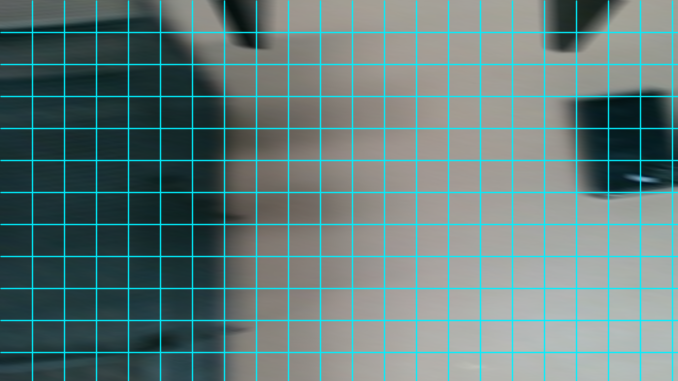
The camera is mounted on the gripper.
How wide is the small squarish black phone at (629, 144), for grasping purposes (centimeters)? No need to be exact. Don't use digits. eight centimetres
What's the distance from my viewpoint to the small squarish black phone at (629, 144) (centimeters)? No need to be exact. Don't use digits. forty centimetres
